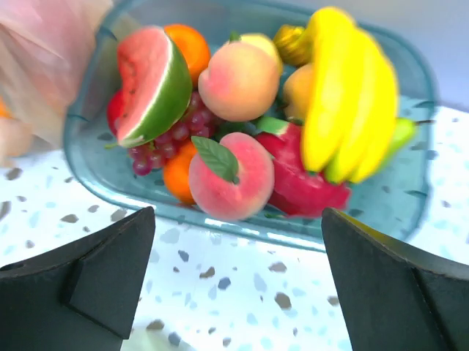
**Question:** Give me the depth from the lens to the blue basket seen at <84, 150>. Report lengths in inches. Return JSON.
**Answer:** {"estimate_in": 11.0}

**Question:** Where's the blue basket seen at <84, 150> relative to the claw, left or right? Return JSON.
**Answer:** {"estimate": "left"}

